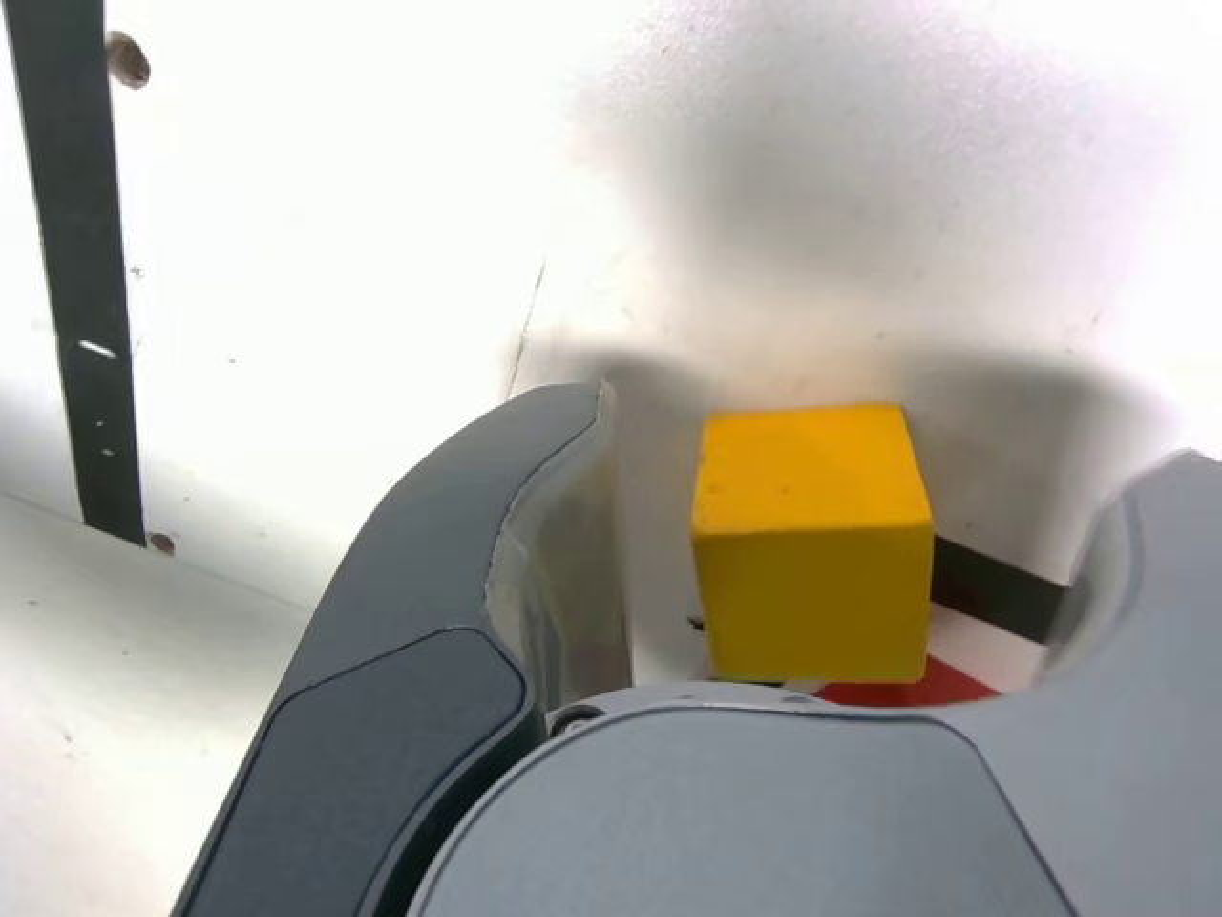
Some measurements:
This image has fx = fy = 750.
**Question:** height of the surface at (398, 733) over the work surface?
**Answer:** about 10.4 centimeters

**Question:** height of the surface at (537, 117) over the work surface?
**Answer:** about 0.0 centimeters

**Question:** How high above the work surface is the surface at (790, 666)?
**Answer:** about 4.2 centimeters

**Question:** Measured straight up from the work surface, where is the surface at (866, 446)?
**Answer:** about 1.6 centimeters

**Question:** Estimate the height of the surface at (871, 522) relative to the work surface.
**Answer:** about 3.9 centimeters

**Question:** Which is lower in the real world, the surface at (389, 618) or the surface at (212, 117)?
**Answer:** the surface at (212, 117)

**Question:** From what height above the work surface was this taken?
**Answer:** about 14.1 centimeters

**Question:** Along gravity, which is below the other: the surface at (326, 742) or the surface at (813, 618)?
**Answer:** the surface at (813, 618)

